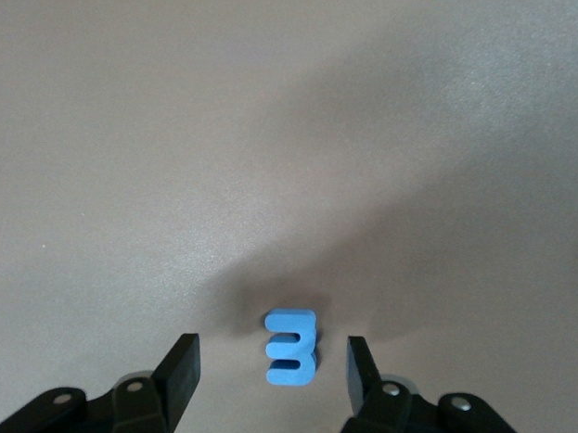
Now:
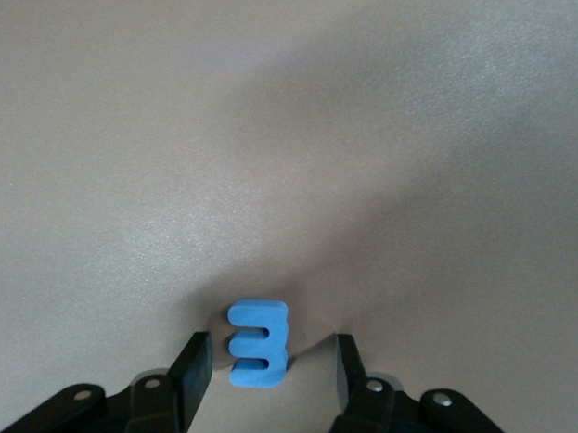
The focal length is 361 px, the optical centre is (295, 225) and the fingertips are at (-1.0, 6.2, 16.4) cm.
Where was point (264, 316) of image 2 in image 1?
[296, 323]
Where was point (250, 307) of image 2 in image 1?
[283, 315]
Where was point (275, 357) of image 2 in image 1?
[305, 359]
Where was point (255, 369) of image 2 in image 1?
[288, 369]
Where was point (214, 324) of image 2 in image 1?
[253, 330]
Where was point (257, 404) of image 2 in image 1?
[290, 401]
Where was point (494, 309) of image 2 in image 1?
[497, 315]
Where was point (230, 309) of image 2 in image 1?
[266, 317]
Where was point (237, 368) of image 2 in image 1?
[272, 368]
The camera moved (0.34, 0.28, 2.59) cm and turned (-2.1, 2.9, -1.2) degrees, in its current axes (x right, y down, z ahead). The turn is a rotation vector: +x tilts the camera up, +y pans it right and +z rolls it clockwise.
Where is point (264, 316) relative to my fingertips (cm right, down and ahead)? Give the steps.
Same point in image 1: (296, 323)
Lens distortion: small
Corrected for the turn = (296, 323) rotated by (2.1, -2.9, 1.2) degrees = (276, 309)
Shift in x = 276 - 264 = 12 px
Pixels from centre = 276 - 295 = -19 px
Depth = (focal length * move right - pixels from centre * move ahead) / shift = (361 * 0.34 - (-19) * 2.59) / 12 = (122.74 - (-49.21)) / 12 = 171.95 / 12 = 14.3 cm
Right of the camera = (x - centre x) * depth / focal length = (264 - 295) * 14.3 / 361 = -1.2 cm
Down from the camera = (y - centre y) * depth / focal length = (316 - 225) * 14.3 / 361 = 3.6 cm
From the fingertips = (right, down, depth) - fingertips = (-1.2, 3.6, 14.3) - (-1.0, 6.2, 16.4) = (-0.2, -2.6, -2.1) cm
If I closed now, would that point be between the fingertips? no
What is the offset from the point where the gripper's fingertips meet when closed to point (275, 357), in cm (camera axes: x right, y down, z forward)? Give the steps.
Same point in image 1: (305, 359)
Lens distortion: small
Corrected for the turn = (305, 359) rotated by (2.1, -2.9, 1.2) degrees = (284, 344)
Shift in y = 344 - 357 = -13 px
Pixels from centre = 344 - 225 = 119 px
Depth = (focal length * move down - pixels from centre * move ahead) / shift = (361 * 0.28 - 119 * 2.59) / (-13) = (101.08 - 308.21) / (-13) = -207.13 / (-13) = 15.9 cm
Right of the camera = (x - centre x) * depth / focal length = (275 - 295) * 15.9 / 361 = -0.9 cm
Down from the camera = (y - centre y) * depth / focal length = (357 - 225) * 15.9 / 361 = 5.8 cm
From the fingertips = (right, down, depth) - fingertips = (-0.9, 5.8, 15.9) - (-1.0, 6.2, 16.4) = (0.1, -0.4, -0.5) cm
If I closed now, would that point be between the fingertips? yes
